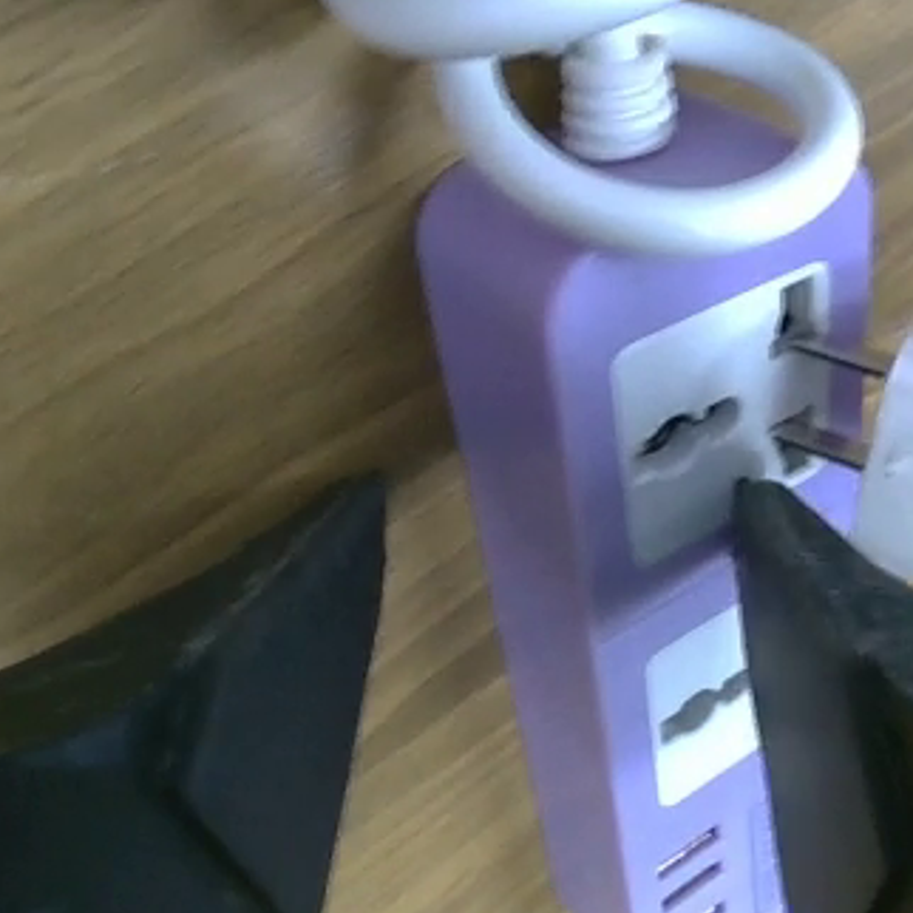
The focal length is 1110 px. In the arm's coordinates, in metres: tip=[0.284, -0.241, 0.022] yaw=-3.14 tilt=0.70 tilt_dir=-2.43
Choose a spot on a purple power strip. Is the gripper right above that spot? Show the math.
Purple power strip: pixel (534, 503)
Where the gripper would land: (554, 496)
Offset right in the image ≈ -0.005 m
Offset up in the image ≈ 0.003 m
Image right, in the arm's axes = (cos(yaw), sin(yaw)) = (cos(-3.14), sin(-3.14)) = (-1.000, -0.002)
Image up, in the arm's axes = (-sin(yaw), cos(yaw)) = (0.002, -1.000)
Move = offset right * image right + offset up * image up = -0.005 * (-1.000, -0.002) + 0.003 * (0.002, -1.000) = (0.005, -0.003) m
Goal = tip + move = (0.284, -0.241) + (0.005, -0.003) = (0.289, -0.244) m
Length of the move = sqrt(0.005^2 + (-0.003)^2) = 0.006 m
Lined up (within 0.02 m)? 0.006 < 0.02, so yes
